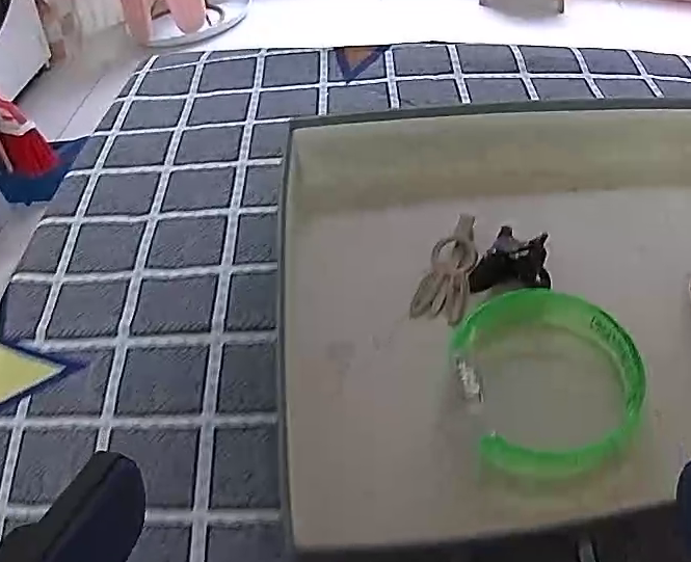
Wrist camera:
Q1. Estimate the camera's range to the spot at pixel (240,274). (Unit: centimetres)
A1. 28.6 cm

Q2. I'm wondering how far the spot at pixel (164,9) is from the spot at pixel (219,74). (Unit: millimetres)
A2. 1470 mm

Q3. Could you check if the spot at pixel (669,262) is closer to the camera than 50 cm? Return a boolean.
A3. true

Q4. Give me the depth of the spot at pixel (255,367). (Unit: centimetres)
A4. 25.1 cm

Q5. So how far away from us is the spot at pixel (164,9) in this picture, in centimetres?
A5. 166.4 cm

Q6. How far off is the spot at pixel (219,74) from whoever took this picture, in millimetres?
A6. 410 mm

